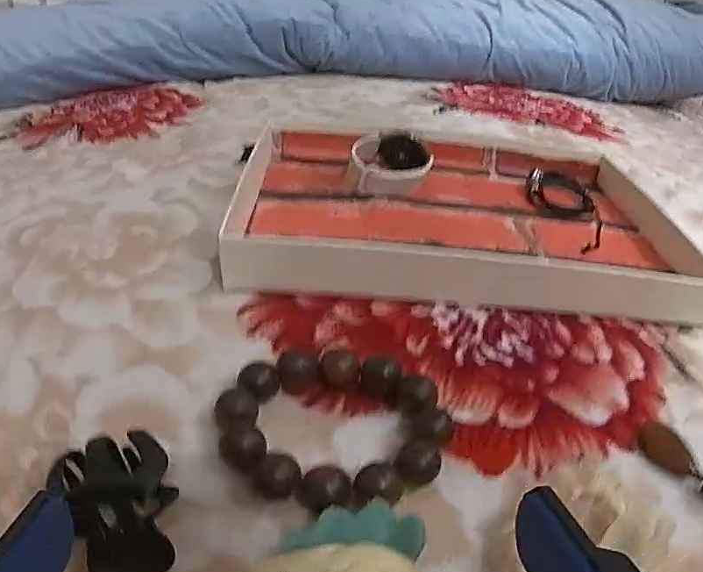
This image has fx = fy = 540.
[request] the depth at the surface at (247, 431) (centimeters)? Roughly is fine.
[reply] Roughly 21 centimeters.
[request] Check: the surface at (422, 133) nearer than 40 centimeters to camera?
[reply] No.
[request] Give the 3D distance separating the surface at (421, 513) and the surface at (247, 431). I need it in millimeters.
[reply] Roughly 76 millimeters.
